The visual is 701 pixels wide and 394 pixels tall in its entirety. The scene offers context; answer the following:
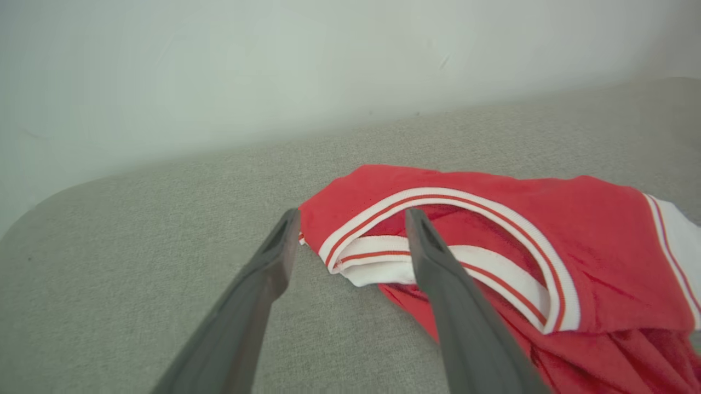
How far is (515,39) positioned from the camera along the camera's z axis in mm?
397

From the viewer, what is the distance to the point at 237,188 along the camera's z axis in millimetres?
268

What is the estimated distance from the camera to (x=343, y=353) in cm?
16.9

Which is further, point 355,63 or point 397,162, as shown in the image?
point 355,63

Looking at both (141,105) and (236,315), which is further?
(141,105)

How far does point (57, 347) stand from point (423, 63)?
490mm

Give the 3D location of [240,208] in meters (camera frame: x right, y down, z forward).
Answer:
(-0.101, 0.018, 0.250)

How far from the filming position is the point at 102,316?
194 mm

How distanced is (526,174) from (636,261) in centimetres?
11.9

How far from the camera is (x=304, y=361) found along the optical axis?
167mm

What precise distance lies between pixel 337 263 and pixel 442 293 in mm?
131

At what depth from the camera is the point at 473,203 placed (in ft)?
0.57

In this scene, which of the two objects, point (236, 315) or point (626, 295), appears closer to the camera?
point (236, 315)

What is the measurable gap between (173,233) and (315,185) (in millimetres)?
133

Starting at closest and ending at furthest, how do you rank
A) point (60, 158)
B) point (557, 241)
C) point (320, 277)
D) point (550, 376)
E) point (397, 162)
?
point (550, 376), point (557, 241), point (320, 277), point (397, 162), point (60, 158)

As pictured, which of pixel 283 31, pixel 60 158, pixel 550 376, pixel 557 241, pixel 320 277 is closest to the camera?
pixel 550 376

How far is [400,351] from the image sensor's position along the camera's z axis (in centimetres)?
16.8

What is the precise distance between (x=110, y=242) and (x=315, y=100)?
289 millimetres

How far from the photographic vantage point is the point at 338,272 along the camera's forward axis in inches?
7.62

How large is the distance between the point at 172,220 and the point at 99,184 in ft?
0.45

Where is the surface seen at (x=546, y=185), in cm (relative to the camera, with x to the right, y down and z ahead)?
(13.4, -0.3, 18.0)

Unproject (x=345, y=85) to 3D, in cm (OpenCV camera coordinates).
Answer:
(-0.5, -15.0, 38.4)

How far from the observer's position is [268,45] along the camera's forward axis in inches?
12.57
